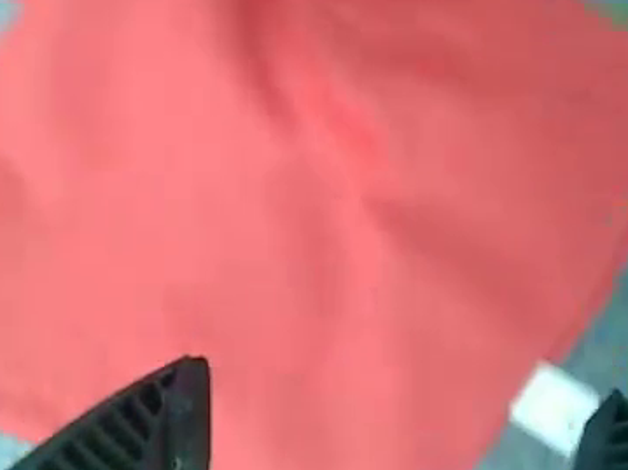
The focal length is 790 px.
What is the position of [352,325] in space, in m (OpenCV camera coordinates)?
(0.011, 0.026, 0.224)

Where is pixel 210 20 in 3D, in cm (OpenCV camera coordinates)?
(-2.6, -5.4, 19.9)

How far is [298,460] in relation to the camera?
238 mm

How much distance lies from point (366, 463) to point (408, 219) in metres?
0.077

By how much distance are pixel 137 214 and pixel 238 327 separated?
4.4 centimetres

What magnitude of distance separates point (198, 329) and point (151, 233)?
32 mm

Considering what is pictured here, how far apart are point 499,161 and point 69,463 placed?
14.2cm

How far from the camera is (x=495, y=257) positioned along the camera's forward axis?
0.708 feet

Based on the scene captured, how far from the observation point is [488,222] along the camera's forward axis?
213 mm

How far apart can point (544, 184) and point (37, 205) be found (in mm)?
139

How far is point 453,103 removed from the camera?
0.669 ft

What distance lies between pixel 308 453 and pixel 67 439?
142 millimetres

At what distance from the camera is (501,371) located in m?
0.227

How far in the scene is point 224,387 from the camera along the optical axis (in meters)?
0.234

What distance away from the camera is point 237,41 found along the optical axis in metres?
0.201

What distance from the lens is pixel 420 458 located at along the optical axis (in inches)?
9.31

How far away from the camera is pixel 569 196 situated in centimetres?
21.0

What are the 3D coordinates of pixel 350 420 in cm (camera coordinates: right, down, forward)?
(1.1, 5.4, 23.3)
